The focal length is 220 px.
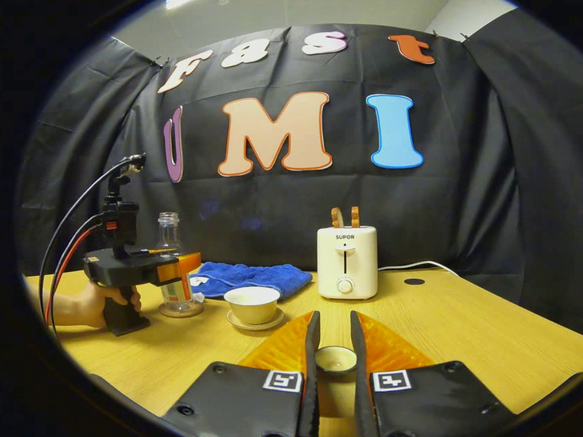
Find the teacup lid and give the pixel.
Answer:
[335, 358]

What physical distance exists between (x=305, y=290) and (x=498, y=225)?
2.140 feet

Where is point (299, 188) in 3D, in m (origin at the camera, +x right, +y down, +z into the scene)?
(0.024, -0.110, 0.679)

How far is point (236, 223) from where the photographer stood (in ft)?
2.418

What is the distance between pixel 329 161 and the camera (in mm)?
648

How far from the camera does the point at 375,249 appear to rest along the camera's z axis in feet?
1.351

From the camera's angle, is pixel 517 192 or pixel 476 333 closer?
pixel 476 333

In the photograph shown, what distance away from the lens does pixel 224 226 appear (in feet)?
2.465

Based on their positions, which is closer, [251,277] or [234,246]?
[251,277]

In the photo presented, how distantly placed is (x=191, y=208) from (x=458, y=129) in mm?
1032

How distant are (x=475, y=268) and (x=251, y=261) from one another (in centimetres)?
79.8

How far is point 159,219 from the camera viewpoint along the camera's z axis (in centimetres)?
34.5

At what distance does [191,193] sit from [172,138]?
0.304 m

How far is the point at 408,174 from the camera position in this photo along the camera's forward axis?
0.576 metres

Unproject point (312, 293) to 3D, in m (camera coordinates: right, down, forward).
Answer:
(0.045, 0.209, 0.498)

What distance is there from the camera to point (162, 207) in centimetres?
82.9

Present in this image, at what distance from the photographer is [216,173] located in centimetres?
73.3

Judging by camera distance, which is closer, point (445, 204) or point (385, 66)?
point (445, 204)
